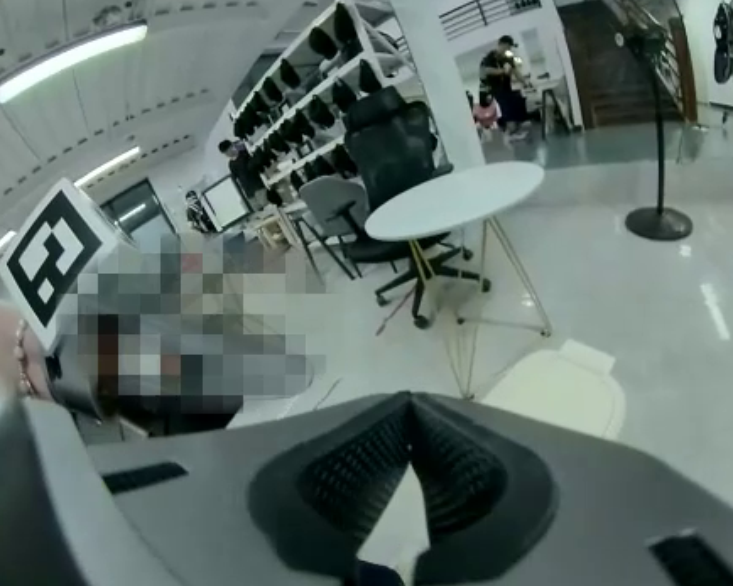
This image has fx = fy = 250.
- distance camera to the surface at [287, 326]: 187.9cm
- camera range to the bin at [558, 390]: 34.5cm
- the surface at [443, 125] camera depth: 157.5cm
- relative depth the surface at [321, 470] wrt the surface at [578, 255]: -97.5cm
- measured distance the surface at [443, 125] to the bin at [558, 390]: 188.4cm
